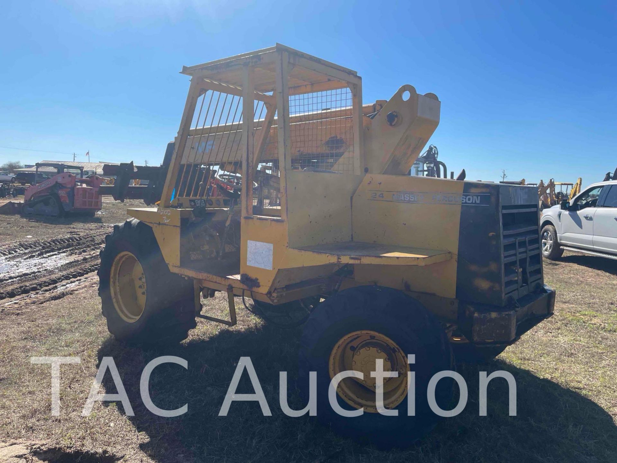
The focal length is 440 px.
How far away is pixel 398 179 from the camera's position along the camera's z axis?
3518 millimetres

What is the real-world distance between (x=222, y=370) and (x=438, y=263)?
2273mm

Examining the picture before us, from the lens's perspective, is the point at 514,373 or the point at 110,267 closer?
the point at 514,373

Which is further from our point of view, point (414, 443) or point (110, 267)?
point (110, 267)

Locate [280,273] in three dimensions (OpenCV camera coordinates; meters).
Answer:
(-0.21, 0.32, 3.41)

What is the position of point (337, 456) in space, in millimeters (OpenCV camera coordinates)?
(194, 1518, 2990)

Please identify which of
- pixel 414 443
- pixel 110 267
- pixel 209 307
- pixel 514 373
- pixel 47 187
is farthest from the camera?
pixel 47 187

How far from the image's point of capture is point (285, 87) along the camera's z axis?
344 cm

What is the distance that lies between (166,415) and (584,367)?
13.1 feet

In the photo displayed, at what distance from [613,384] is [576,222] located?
20.6 feet

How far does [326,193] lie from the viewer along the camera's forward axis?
3525mm

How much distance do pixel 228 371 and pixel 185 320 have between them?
0.87 metres

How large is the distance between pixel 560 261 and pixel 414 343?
9130mm

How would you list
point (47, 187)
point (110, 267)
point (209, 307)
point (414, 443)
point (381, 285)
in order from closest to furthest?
point (414, 443)
point (381, 285)
point (110, 267)
point (209, 307)
point (47, 187)

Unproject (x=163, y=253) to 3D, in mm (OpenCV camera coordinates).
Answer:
(-1456, 218, 4445)

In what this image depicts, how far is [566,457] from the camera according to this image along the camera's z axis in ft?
9.86

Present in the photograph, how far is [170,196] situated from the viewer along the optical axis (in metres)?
4.48

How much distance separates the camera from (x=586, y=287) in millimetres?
7711

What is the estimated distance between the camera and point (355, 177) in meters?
3.77

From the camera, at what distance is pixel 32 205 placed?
16.8m

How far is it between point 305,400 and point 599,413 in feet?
7.79

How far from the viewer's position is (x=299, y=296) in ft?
12.2

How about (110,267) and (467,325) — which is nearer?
(467,325)
